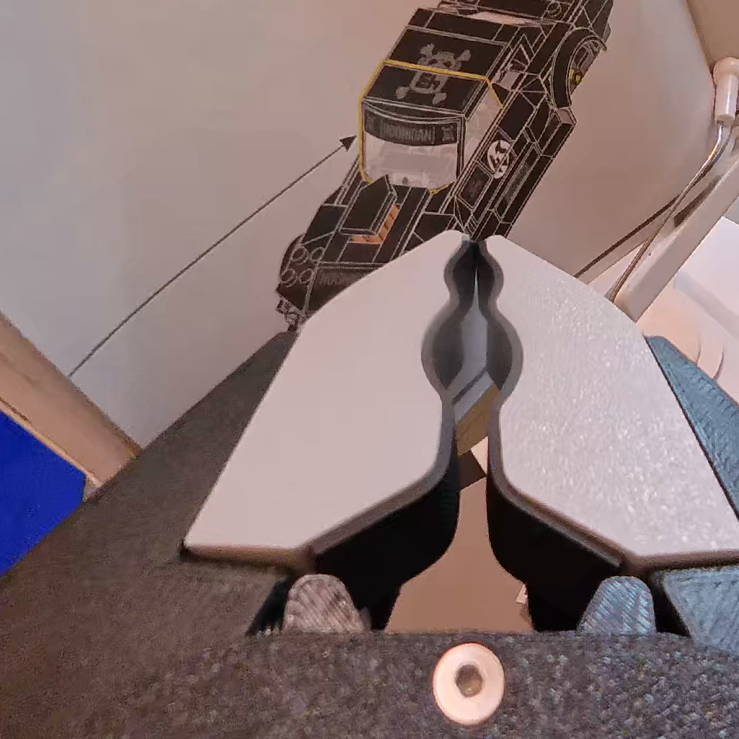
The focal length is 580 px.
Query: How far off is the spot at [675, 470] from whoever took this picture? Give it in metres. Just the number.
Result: 0.070
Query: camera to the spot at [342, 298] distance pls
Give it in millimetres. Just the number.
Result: 105
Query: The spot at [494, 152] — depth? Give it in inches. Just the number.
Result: 5.1
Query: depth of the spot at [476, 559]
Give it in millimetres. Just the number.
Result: 298
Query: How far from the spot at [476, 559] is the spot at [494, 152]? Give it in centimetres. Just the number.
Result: 22.3
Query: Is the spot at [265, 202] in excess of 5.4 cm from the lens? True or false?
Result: True.
